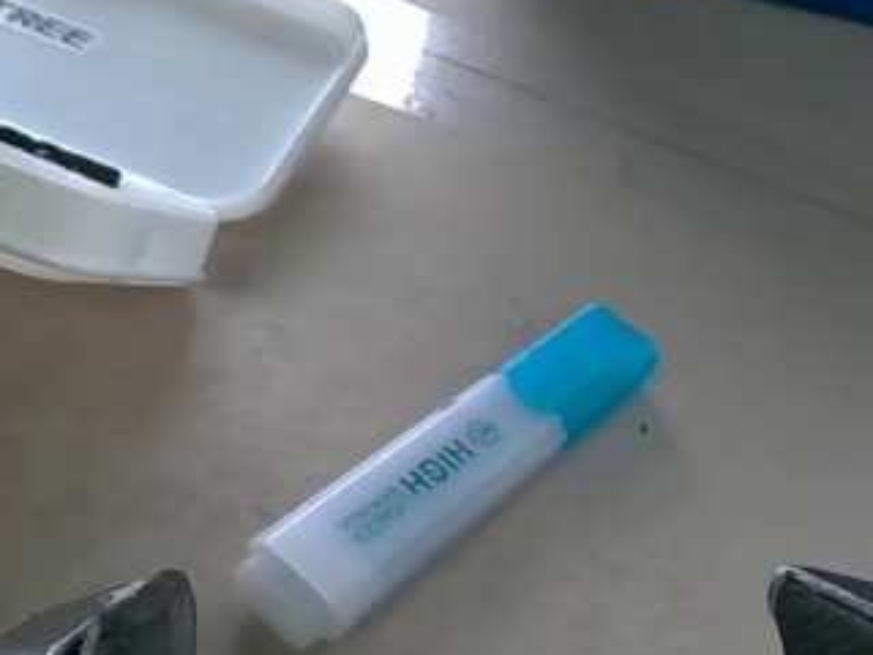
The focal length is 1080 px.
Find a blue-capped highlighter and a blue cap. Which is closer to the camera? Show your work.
Blue-capped highlighter: pixel (345, 549), depth ≈ 18.7 cm
Blue cap: pixel (593, 358), depth ≈ 22.2 cm
Depths: 18.7 < 22.2
Closer: blue-capped highlighter
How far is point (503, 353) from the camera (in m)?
0.233
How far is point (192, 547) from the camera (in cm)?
19.6
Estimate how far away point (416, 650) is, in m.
0.190
